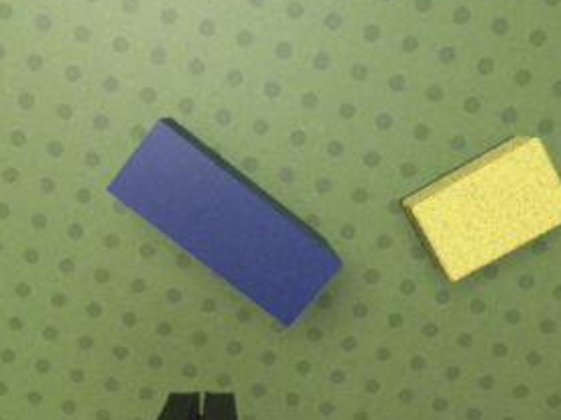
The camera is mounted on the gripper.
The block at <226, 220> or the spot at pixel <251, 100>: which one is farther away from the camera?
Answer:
It would be the spot at pixel <251, 100>.
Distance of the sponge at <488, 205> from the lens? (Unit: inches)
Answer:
Approximately 16.4 inches.
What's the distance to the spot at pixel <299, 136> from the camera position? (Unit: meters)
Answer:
The spot at pixel <299, 136> sits about 0.439 meters away.
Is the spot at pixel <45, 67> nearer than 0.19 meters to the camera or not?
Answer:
no
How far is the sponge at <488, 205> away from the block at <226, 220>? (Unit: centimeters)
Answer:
They're about 16.8 centimeters apart.
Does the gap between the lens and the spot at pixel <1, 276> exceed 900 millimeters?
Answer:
no
